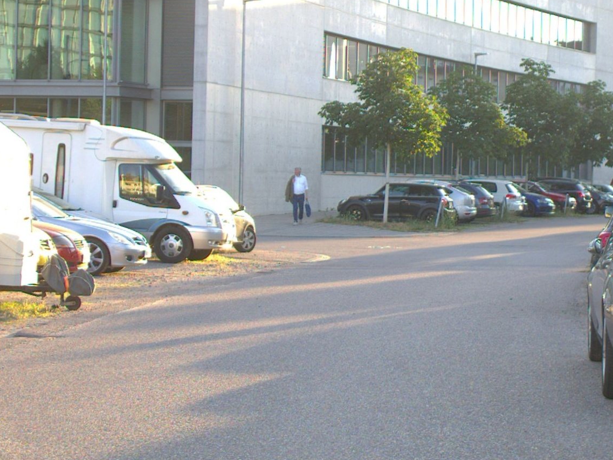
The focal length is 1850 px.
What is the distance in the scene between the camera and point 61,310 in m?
22.2

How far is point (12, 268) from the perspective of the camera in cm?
2255

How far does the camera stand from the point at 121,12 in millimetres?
58133

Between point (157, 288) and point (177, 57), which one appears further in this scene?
point (177, 57)

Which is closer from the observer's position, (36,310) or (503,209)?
(36,310)

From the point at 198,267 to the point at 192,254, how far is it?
167 cm

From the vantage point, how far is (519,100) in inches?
3041

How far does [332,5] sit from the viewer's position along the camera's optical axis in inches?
2667

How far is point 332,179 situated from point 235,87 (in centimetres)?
1060

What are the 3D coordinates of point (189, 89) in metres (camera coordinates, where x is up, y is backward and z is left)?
(4.56, -60.51, 3.84)

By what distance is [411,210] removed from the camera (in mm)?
59560

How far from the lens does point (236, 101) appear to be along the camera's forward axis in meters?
58.7

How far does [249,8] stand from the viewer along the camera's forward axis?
2344 inches

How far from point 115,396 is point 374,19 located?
5959 centimetres

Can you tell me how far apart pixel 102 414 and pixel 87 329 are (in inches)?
304

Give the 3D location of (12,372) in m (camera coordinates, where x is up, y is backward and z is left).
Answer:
(-1.17, -15.33, 2.44)

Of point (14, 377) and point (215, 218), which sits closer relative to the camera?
point (14, 377)

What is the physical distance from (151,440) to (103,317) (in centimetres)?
1056

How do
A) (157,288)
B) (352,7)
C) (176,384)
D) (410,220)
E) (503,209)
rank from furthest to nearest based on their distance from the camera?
(352,7) → (503,209) → (410,220) → (157,288) → (176,384)

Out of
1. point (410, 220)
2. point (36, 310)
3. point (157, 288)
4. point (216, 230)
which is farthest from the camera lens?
point (410, 220)

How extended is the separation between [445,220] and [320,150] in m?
10.2

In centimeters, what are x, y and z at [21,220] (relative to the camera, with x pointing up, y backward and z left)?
(12, -2301, 355)

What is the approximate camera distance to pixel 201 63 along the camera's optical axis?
6047 centimetres
